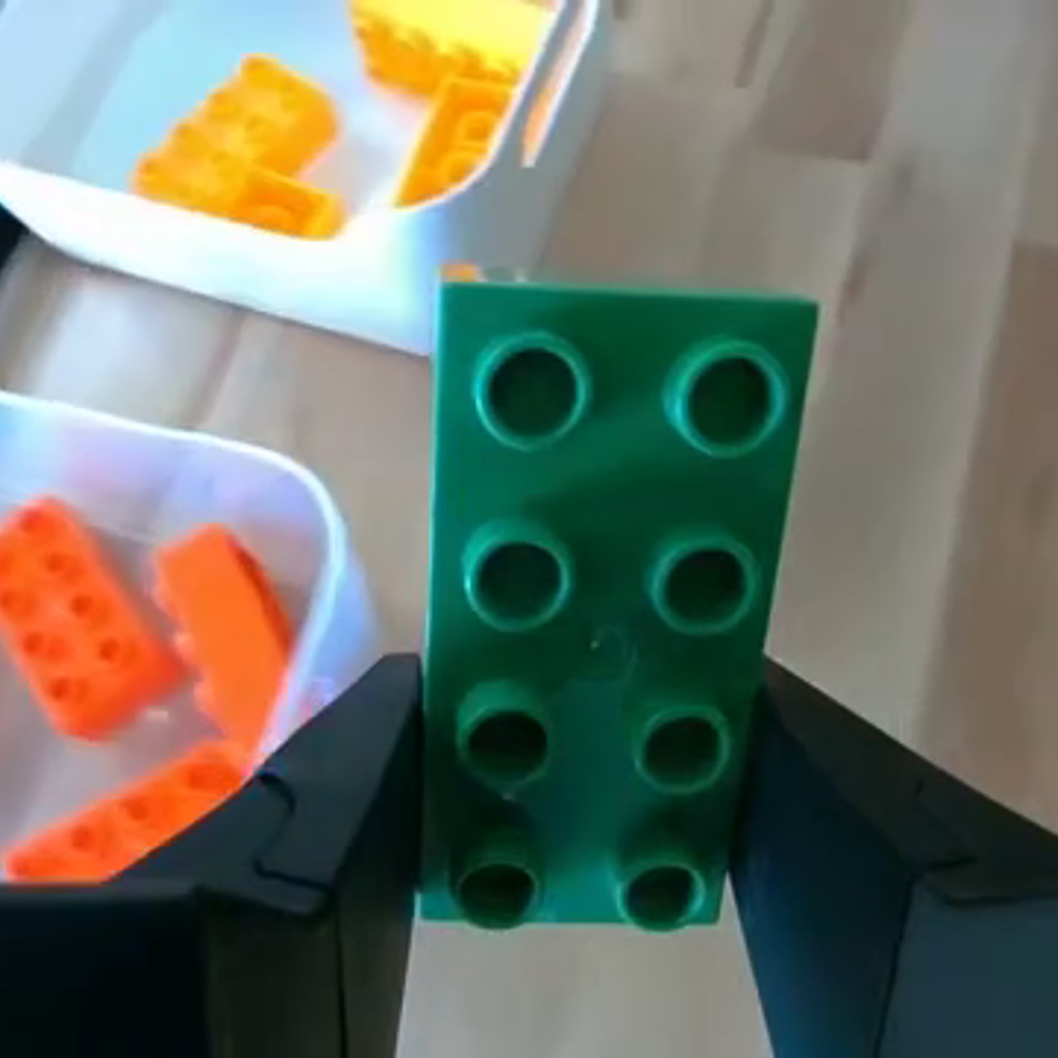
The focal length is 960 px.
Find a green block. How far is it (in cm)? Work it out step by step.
Location: (615, 636)
Endpoints: (428, 600), (768, 619)
Apparent size = sqrt((768 - 428)^2 + (619 - 600)^2) = 341 px
Real size ≈ 3.0 cm
Distance = focal length * real size / apparent size = 960 * 3.0 / 341 = 8.4 cm
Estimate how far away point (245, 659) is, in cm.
23.4
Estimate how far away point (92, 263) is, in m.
0.320
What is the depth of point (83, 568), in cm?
25.8
